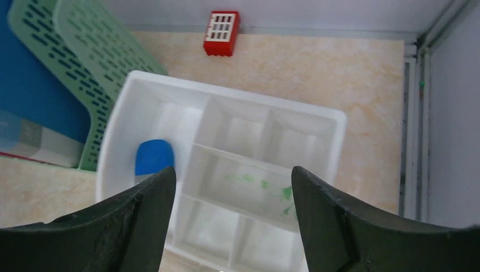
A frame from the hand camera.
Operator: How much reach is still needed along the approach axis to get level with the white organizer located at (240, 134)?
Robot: That'd be 4.4 in.
